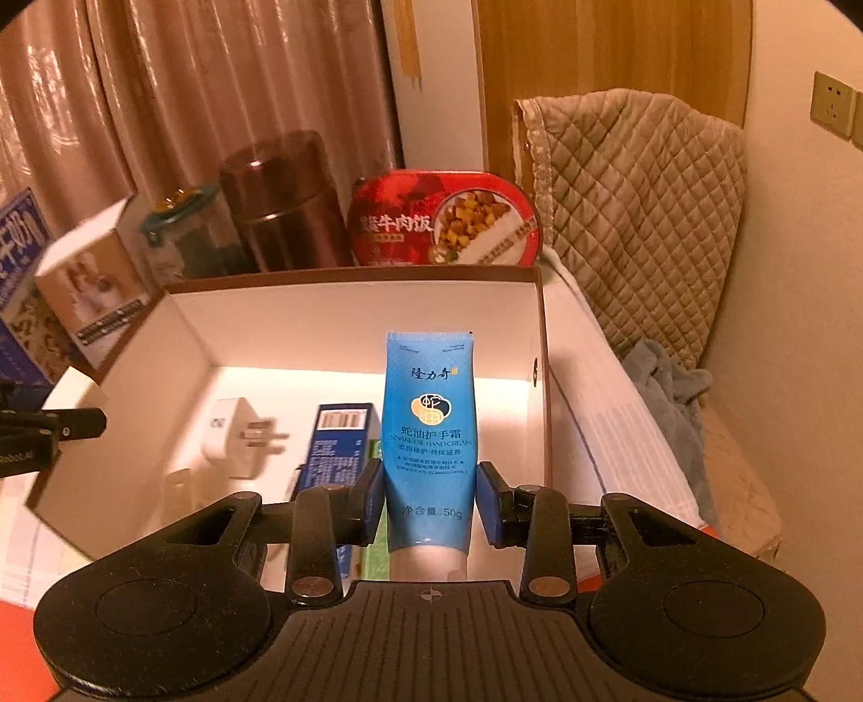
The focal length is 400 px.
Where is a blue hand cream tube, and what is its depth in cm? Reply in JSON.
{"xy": [430, 408], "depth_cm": 15.6}
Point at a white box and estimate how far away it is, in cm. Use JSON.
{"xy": [292, 342], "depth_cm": 35.0}
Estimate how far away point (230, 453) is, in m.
0.282
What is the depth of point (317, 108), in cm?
99.1
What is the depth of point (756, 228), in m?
0.510
